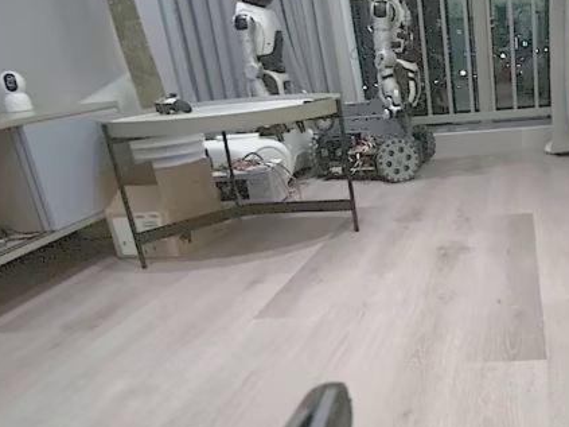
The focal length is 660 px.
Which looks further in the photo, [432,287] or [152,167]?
[152,167]

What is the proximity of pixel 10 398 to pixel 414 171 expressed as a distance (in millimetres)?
2094

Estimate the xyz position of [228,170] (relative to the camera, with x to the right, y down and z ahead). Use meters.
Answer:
(-0.195, -0.156, 2.778)

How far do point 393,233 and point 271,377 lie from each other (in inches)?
40.13

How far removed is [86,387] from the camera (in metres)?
1.530

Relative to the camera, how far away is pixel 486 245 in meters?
1.987

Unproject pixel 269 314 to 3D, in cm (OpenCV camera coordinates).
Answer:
(-3.3, 25.6, 175.8)

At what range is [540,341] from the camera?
1306 millimetres

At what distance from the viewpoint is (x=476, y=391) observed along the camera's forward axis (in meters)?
1.170

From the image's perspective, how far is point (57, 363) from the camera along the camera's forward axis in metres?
1.705

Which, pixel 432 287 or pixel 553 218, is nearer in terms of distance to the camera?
pixel 432 287

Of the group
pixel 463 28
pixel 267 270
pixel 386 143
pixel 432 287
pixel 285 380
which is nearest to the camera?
pixel 285 380

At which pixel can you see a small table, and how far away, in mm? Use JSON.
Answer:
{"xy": [217, 151], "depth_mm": 2638}

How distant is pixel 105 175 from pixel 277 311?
3.208 feet

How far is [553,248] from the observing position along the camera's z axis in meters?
1.876

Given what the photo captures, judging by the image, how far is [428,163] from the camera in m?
3.474

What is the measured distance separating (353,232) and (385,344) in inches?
37.98

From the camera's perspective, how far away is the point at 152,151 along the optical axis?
2.439 meters
